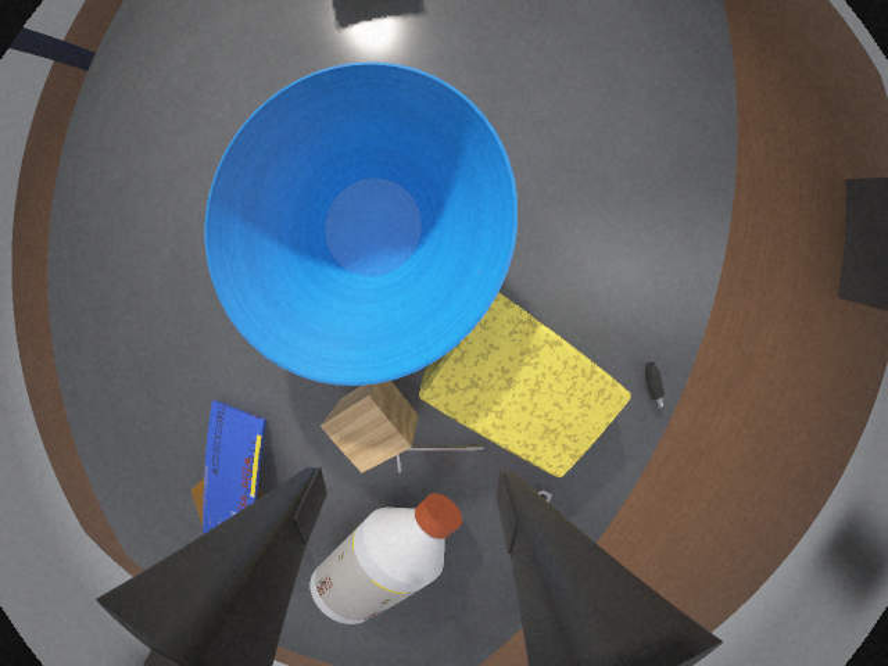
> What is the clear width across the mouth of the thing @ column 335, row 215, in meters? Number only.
0.148
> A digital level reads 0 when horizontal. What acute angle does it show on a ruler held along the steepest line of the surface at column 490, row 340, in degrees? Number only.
0
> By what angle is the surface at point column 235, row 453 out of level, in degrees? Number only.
22
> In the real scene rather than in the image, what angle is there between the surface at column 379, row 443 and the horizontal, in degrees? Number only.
0
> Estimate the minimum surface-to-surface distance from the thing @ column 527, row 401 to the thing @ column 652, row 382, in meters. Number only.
0.031
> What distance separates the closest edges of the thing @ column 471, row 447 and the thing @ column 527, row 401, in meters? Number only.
0.022
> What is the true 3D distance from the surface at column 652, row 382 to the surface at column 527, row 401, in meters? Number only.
0.105
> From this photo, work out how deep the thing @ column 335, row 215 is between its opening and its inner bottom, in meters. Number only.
0.060
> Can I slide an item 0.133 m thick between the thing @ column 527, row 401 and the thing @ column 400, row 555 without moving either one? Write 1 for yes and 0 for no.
0
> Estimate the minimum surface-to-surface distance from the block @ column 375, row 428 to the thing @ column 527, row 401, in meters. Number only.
0.022
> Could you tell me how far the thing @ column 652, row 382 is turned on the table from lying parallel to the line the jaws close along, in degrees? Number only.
61
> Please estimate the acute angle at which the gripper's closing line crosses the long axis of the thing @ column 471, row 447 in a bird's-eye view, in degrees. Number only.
2
